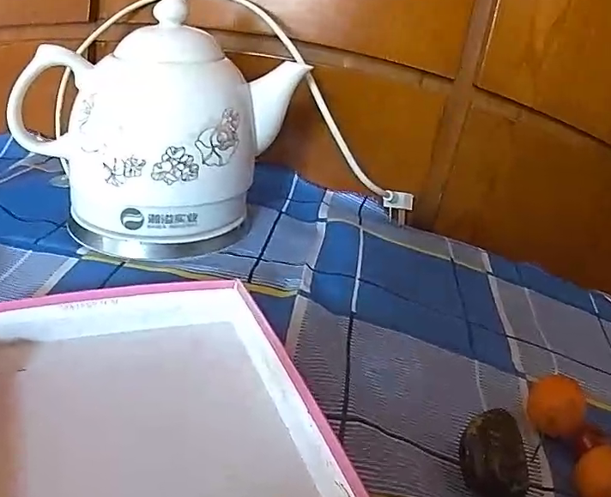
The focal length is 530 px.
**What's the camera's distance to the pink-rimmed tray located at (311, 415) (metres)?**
0.233 metres

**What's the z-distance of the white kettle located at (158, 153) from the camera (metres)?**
0.355 metres

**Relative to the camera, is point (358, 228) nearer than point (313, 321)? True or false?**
False

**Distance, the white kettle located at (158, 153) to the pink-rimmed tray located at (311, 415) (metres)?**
0.215 metres

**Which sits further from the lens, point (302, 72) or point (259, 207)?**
Point (259, 207)

